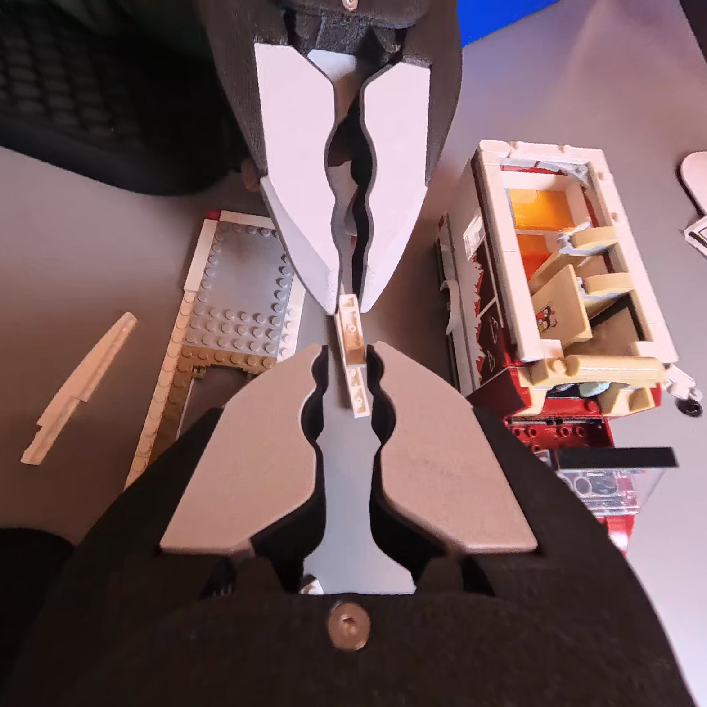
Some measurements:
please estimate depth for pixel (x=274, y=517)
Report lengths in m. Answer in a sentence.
The range from the camera to pixel (x=274, y=517) is 0.066 metres.
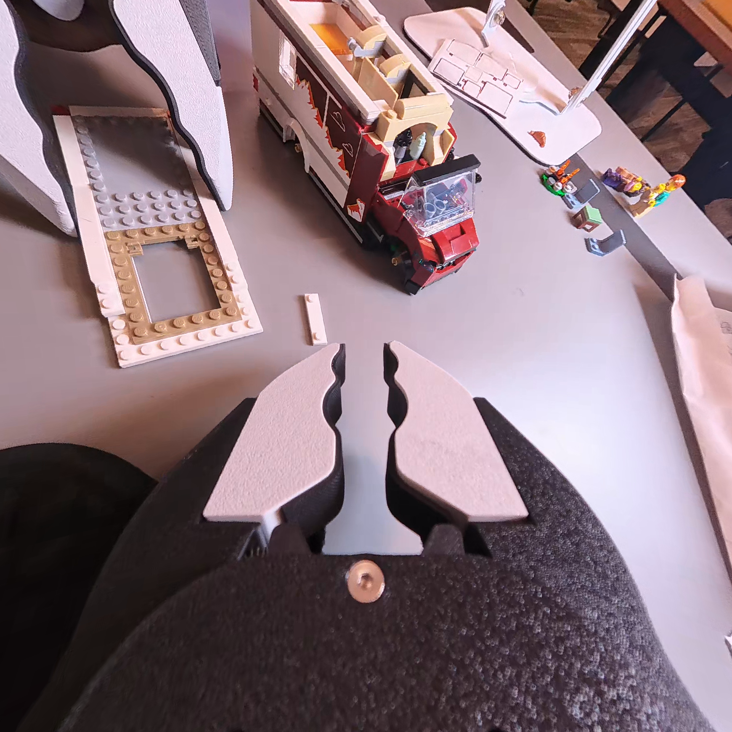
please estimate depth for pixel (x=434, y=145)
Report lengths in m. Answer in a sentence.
The range from the camera to pixel (x=434, y=145) is 0.183 metres.
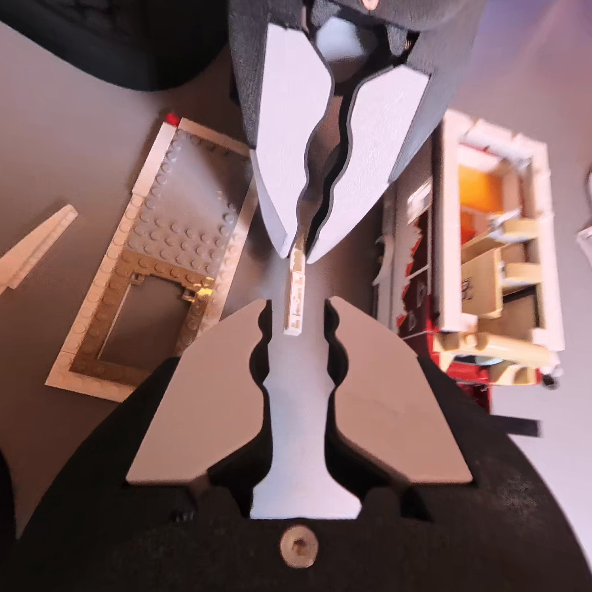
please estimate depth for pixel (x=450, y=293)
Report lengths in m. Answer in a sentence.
The range from the camera to pixel (x=450, y=293) is 0.136 metres.
